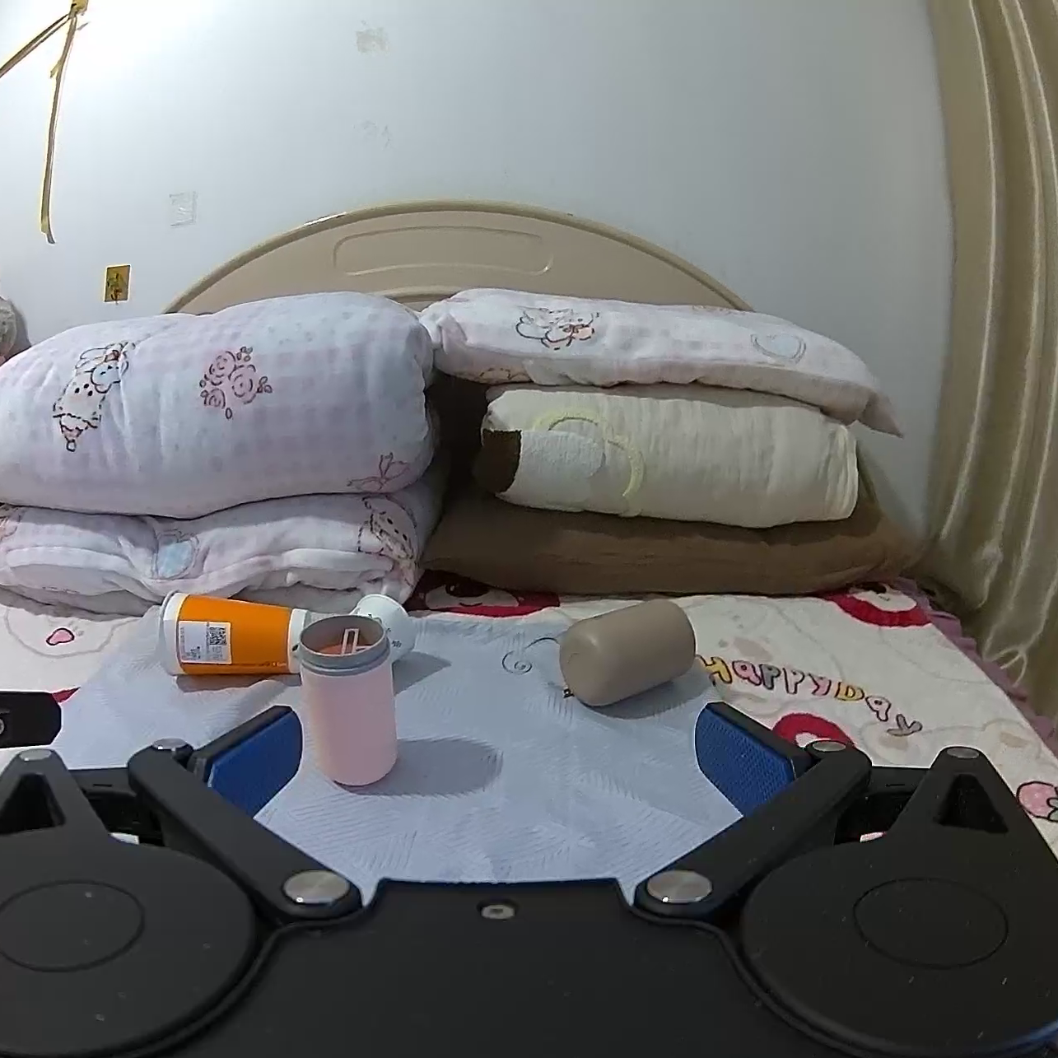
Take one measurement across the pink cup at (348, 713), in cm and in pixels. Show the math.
Actual size ~ 12.3 cm
Edge pixels: (340, 617), (355, 786)
Size in pixels = sqrt((355 - 340)**2 + (786 - 617)**2) = 170 px
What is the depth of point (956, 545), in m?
1.04
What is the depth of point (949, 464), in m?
1.05
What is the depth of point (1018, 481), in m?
0.86
